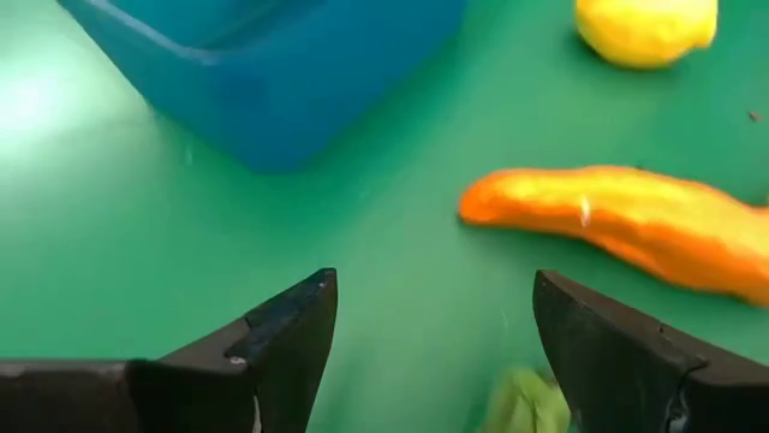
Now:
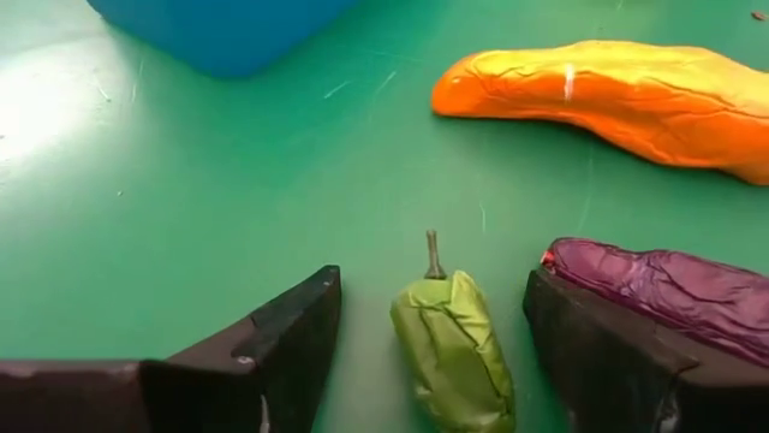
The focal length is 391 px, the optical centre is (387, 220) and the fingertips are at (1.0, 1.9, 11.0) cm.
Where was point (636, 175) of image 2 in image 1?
[643, 288]
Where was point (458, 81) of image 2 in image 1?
[485, 198]
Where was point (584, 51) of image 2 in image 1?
[598, 180]
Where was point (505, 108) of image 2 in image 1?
[526, 224]
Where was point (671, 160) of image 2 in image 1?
[674, 281]
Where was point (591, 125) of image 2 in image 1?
[605, 246]
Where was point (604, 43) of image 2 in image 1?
[616, 173]
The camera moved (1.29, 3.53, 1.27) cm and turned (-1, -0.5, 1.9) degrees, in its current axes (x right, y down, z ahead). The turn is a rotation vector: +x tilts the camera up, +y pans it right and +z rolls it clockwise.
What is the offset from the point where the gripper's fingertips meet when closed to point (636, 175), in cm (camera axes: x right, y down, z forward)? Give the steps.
In image 1: (643, 288)
Lens distortion: small
With the camera's turn undone = (643, 288) rotated by (1, 0.5, -1.9) degrees = (649, 273)
Parallax in y = 273 - 175 = 98 px
Pixels from centre = 273 - 220 = 53 px
Depth = (focal length × move down - pixels from centre × move ahead) / parallax = (391 × 3.53 - 53 × 1.27) / 98 = (1380.23 - 67.31) / 98 = 1312.92 / 98 = 13.4 cm
Right of the camera = (x - centre x) × depth / focal length = (636 - 387) × 13.4 / 391 = 8.5 cm
Down from the camera = (y - centre y) × depth / focal length = (175 - 220) × 13.4 / 391 = -1.5 cm
From the fingertips = (right, down, depth) - fingertips = (8.5, -1.5, 13.4) - (1.0, 1.9, 11.0) = (7.5, -3.4, 2.4) cm
If I closed now, would that point be between the fingertips? no
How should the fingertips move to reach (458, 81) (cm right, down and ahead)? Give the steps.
In image 1: (485, 198)
Lens distortion: small
With the camera's turn undone = (485, 198) rotated by (1, 0.5, -1.9) degrees = (488, 188)
Parallax in y = 188 - 81 = 107 px
Pixels from centre = 188 - 220 = -32 px
Depth = (focal length × move down - pixels from centre × move ahead) / parallax = (391 × 3.53 - (-32) × 1.27) / 107 = (1380.23 - (-40.64)) / 107 = 1420.87 / 107 = 13.3 cm
Right of the camera = (x - centre x) × depth / focal length = (458 - 387) × 13.3 / 391 = 2.4 cm
Down from the camera = (y - centre y) × depth / focal length = (81 - 220) × 13.3 / 391 = -4.7 cm
From the fingertips = (right, down, depth) - fingertips = (2.4, -4.7, 13.3) - (1.0, 1.9, 11.0) = (1.4, -6.6, 2.3) cm
If I closed now, would that point be between the fingertips? no
